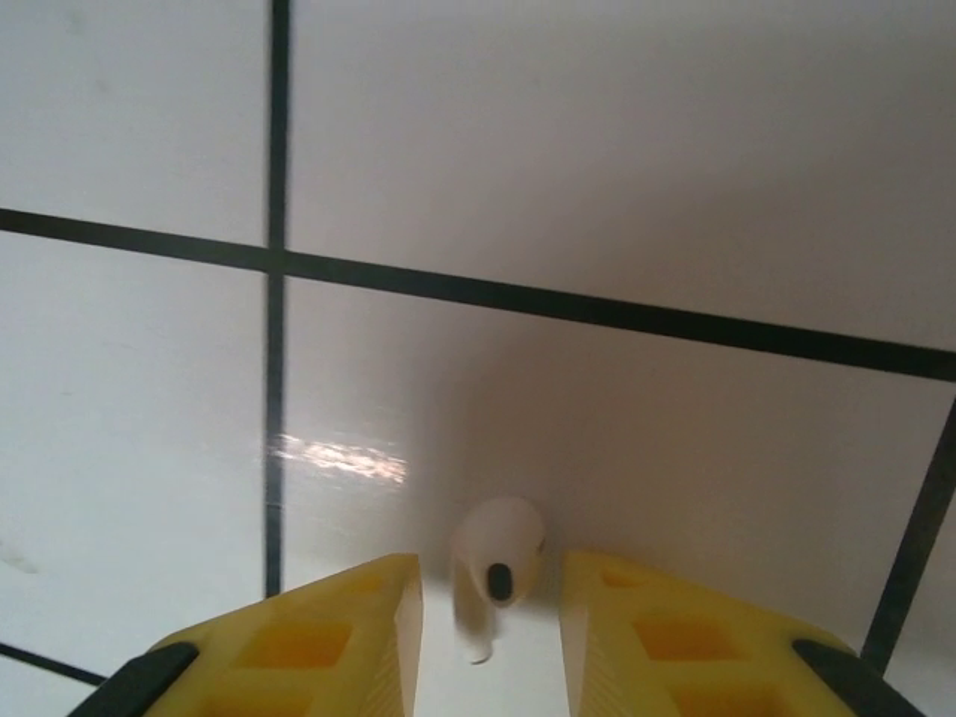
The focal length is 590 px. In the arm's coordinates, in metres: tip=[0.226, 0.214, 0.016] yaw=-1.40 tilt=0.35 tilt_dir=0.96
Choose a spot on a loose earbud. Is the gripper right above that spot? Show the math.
Loose earbud: at (496, 560)
Spot straight below the gripper: (490, 582)
Gap right in the picture ~ 0.002 m
Gap up in the picture ~ 0.008 m
Picture right, in the arm's axes = (cos(yaw), sin(yaw)) = (cos(-1.40), sin(-1.40)) = (0.170, -0.985)
Picture up, in the arm's axes = (-sin(yaw), cos(yaw)) = (0.985, 0.170)
Move = gap right * picture right + gap up * picture up = 0.002 * (0.170, -0.985) + 0.008 * (0.985, 0.170) = (0.008, -0.001) m
Goal = tip + move = (0.226, 0.214) + (0.008, -0.001) = (0.234, 0.213) m
Length of the move = sqrt(0.008**2 + (-0.001)**2) = 0.008 m
Lined up (within 0.02 m)? 0.008 < 0.02, so yes
